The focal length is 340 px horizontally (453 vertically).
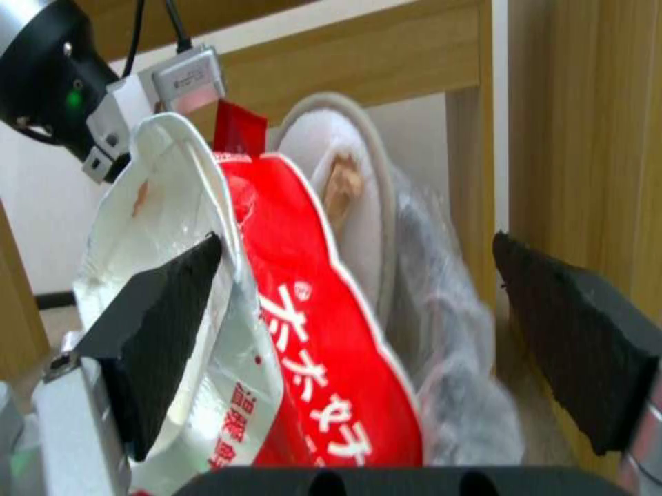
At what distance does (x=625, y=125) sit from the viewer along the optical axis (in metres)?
0.312

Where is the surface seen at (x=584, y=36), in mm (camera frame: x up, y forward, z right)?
(173, 368, 280)

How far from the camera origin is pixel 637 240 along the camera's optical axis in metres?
0.305

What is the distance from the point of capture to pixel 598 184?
36.1 centimetres

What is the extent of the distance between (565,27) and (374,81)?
0.237 m

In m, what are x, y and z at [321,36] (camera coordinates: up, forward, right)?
(0.208, 0.443, -0.015)

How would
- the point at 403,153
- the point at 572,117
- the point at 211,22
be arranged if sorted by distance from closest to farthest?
1. the point at 572,117
2. the point at 211,22
3. the point at 403,153

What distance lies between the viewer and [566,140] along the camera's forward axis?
0.425 meters

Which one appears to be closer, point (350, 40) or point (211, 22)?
point (350, 40)

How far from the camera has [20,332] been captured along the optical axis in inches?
33.21

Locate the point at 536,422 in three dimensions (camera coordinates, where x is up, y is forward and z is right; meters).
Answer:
(-0.201, 0.493, 0.305)

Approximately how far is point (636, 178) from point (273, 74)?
0.424 m

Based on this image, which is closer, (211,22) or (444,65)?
(444,65)

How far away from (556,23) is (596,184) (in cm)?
17.7

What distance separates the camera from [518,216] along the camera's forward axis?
615 millimetres

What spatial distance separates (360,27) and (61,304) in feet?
4.760

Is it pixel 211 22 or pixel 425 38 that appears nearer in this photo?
pixel 425 38

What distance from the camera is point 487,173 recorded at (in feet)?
1.480

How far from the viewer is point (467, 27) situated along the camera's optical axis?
1.289 ft

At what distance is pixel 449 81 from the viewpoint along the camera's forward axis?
0.415 m

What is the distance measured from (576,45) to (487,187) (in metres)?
0.154

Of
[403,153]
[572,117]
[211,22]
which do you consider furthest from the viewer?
[403,153]

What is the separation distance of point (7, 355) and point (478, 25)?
117.1 centimetres
